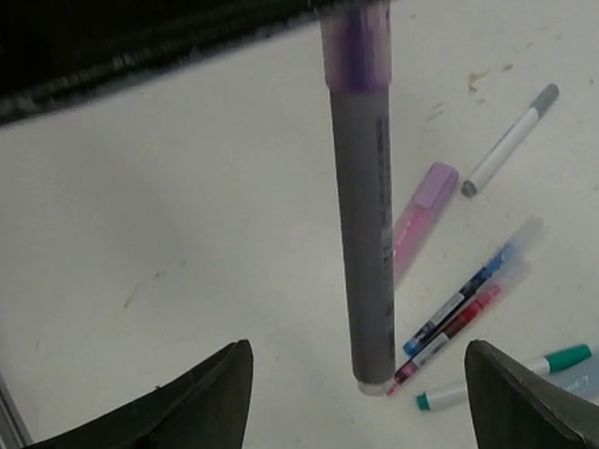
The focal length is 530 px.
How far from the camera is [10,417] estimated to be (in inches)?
16.85

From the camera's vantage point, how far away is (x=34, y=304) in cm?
46.9

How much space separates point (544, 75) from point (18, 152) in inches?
19.45

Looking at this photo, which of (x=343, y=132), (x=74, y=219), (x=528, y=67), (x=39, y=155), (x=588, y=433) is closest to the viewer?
(x=588, y=433)

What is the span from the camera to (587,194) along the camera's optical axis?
0.387m

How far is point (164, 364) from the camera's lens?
0.415m

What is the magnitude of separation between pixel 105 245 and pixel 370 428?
0.275 metres

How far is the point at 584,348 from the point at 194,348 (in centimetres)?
28.6

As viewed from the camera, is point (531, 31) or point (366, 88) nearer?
point (366, 88)

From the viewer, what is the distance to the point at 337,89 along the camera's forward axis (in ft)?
0.304

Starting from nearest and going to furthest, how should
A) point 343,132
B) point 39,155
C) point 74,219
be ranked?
1. point 343,132
2. point 74,219
3. point 39,155

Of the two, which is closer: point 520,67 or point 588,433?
point 588,433

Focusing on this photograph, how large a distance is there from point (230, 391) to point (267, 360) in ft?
0.917

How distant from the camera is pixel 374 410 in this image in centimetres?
35.9

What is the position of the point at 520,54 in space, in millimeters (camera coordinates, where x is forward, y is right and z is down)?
(456, 194, -150)

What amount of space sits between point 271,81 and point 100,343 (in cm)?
27.4

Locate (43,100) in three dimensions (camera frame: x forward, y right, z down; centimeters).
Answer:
(7.2, -3.2, -1.6)

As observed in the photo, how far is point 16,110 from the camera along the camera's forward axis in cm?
7.2

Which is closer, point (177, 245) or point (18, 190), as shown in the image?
point (177, 245)

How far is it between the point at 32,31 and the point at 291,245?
362 millimetres

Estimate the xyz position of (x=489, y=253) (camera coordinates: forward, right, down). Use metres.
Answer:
(0.387, 0.143, 0.022)

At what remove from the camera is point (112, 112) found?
540mm

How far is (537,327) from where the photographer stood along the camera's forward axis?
355mm
